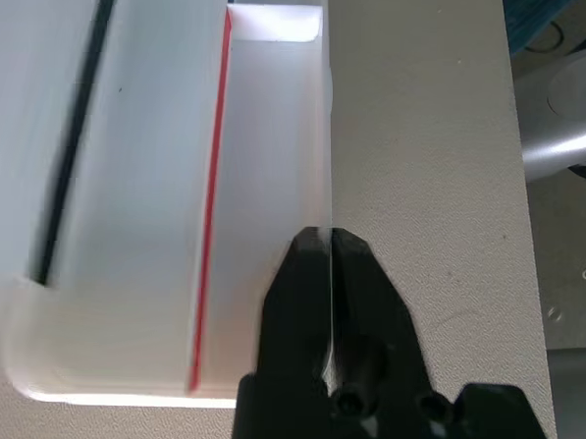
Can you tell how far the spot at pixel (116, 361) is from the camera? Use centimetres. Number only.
11.3
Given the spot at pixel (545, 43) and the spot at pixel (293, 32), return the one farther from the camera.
spot at pixel (545, 43)
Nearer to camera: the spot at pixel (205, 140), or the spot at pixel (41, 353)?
spot at pixel (41, 353)
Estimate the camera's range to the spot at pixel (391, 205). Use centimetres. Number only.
13.6
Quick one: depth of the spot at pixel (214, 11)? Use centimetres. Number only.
15.3
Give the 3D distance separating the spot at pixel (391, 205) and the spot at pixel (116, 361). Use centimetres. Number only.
10.1
